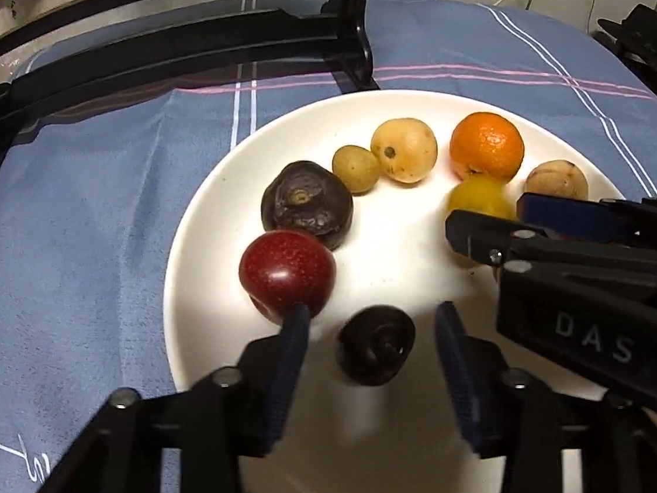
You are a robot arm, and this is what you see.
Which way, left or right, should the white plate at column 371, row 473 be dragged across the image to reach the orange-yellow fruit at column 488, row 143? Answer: right
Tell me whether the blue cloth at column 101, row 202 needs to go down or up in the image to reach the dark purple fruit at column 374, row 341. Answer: down
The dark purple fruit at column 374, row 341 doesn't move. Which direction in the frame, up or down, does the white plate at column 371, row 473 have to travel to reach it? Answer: up
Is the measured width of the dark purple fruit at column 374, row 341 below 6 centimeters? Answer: yes
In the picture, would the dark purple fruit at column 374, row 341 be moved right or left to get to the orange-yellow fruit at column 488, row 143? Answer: right
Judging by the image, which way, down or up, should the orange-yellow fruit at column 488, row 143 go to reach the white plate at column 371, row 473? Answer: down
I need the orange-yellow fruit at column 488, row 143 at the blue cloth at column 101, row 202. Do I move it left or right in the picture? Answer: left
